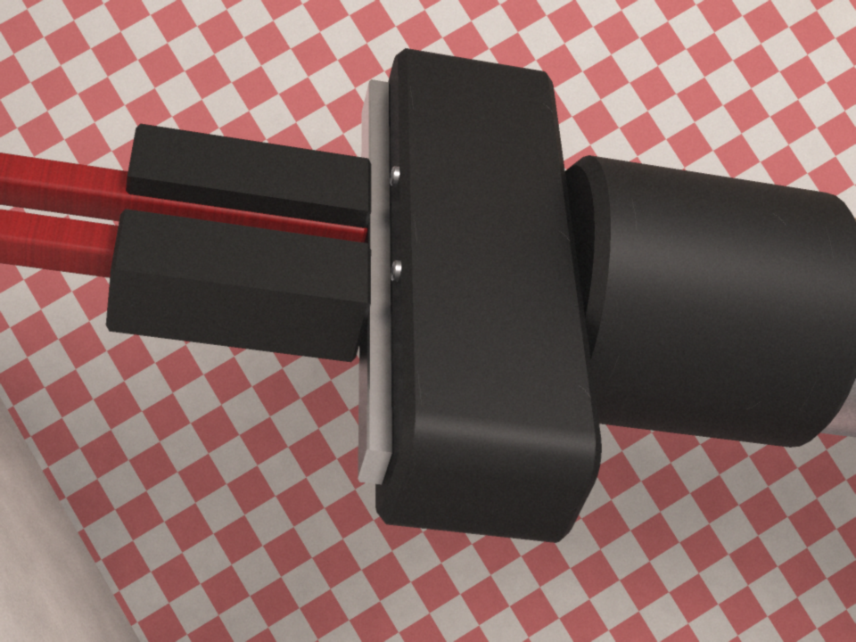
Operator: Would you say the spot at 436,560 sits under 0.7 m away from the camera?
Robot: yep
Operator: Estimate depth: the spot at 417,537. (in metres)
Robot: 0.483
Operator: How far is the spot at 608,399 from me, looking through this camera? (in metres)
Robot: 0.355
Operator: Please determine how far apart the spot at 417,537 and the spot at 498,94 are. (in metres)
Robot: 0.162
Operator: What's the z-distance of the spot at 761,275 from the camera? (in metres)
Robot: 0.348
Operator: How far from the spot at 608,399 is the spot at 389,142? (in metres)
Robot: 0.093
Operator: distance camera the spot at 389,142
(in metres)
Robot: 0.389
